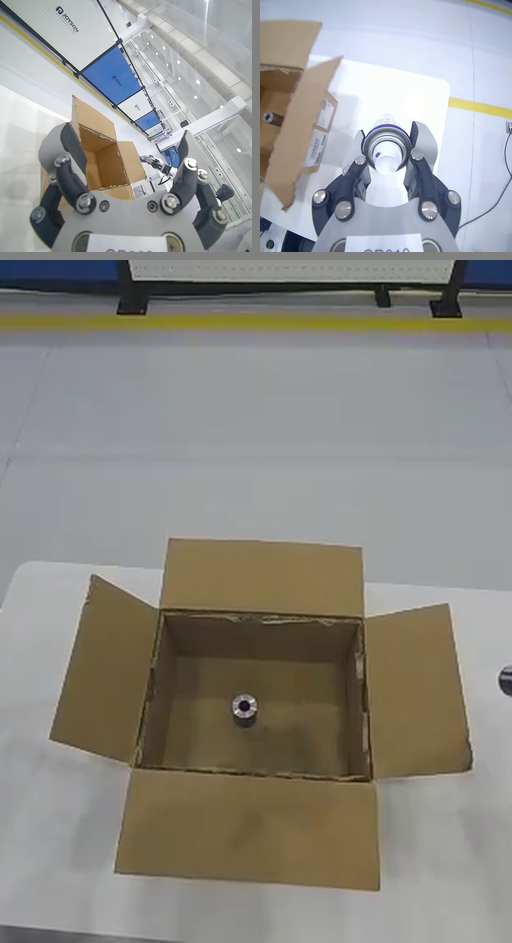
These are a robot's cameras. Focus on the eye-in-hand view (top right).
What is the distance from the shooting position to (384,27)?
1.24 m

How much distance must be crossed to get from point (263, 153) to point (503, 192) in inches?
56.07

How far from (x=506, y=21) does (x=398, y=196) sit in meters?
2.38

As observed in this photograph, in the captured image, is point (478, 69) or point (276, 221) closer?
point (276, 221)

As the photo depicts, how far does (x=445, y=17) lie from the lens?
1.25m

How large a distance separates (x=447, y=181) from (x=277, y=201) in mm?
936

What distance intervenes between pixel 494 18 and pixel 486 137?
1618 mm

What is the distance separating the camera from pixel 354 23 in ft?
4.16

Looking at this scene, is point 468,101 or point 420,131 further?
point 468,101

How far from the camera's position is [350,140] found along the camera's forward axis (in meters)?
0.36

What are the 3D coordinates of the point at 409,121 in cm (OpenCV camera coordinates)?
(7.4, -0.9, 36.8)

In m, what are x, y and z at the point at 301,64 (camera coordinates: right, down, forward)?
(-0.177, -0.127, 0.241)

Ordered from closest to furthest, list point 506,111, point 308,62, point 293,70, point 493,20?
point 293,70 → point 308,62 → point 506,111 → point 493,20

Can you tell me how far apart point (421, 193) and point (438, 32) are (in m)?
1.66

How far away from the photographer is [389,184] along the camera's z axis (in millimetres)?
332

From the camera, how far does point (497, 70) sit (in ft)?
3.56

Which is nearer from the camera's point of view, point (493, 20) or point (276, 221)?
point (276, 221)

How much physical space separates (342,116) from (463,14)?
1.95m

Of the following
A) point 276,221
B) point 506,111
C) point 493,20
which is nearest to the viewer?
point 276,221

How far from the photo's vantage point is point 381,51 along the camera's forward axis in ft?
3.81

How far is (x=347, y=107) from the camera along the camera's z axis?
0.39 m

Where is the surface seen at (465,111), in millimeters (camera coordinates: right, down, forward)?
(690, -117, 966)

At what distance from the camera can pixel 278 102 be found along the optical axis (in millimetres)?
401
